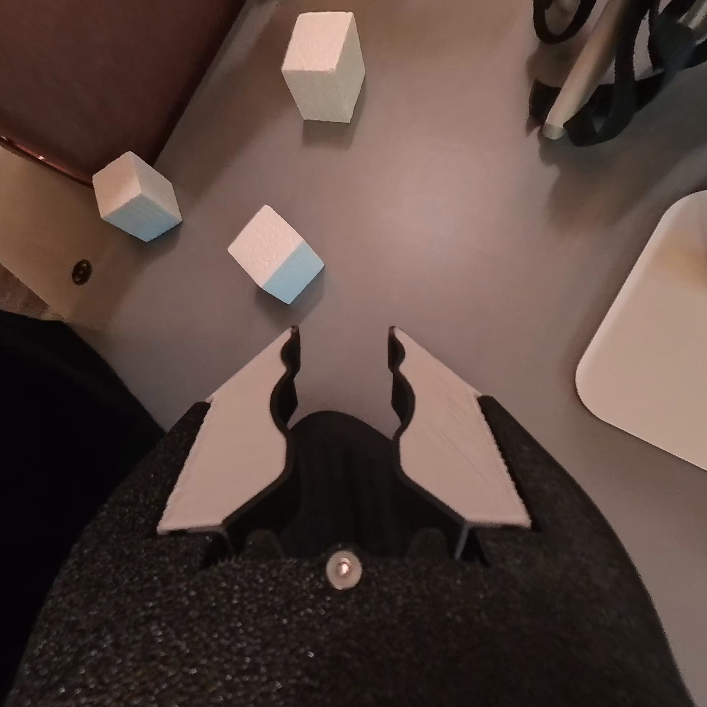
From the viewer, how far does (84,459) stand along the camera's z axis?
0.227m

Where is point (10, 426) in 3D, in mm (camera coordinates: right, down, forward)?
(-216, 46, 195)

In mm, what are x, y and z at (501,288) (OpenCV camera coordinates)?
(110, -49, 246)

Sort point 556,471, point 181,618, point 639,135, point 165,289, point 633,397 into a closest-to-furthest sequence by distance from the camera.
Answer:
point 181,618 → point 556,471 → point 633,397 → point 639,135 → point 165,289

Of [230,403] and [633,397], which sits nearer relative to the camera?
[230,403]

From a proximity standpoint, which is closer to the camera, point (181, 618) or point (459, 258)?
point (181, 618)

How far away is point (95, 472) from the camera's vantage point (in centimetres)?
22.8

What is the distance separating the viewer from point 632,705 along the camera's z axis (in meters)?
0.038

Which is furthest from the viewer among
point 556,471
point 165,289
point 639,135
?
point 165,289

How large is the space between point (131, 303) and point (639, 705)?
418 millimetres

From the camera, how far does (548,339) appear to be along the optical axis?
0.233 metres

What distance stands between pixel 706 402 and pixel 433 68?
0.324 metres

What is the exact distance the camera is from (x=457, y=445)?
0.079 metres

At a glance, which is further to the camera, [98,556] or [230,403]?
[230,403]

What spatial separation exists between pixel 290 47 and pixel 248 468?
13.27 inches

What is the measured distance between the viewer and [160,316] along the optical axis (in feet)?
1.076

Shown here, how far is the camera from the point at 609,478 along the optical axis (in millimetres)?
212

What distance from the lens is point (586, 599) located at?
0.051 metres

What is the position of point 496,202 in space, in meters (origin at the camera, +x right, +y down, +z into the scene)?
(0.110, -0.117, 0.256)

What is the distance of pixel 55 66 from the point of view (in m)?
0.282

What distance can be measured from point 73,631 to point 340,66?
1.121ft

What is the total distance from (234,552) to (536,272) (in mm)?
259

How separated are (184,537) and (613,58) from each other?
13.19 inches
